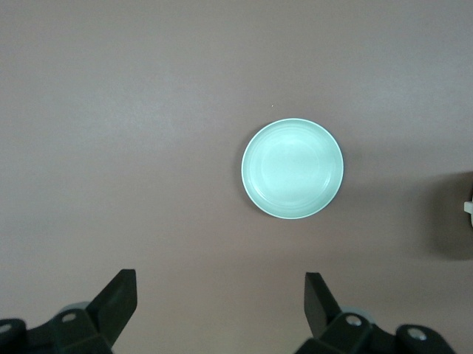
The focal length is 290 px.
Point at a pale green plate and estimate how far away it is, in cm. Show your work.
Position in the image: (293, 160)
Endpoints: (242, 168), (343, 168)
Apparent span = 343 - 242 = 101 px
Real span ~ 19.1 cm
Distance from the camera = focal length * real span / apparent span = 290 * 19.1 / 101 = 54.8 cm
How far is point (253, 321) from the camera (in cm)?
57.8
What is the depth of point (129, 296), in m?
0.134
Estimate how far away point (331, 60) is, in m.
0.504
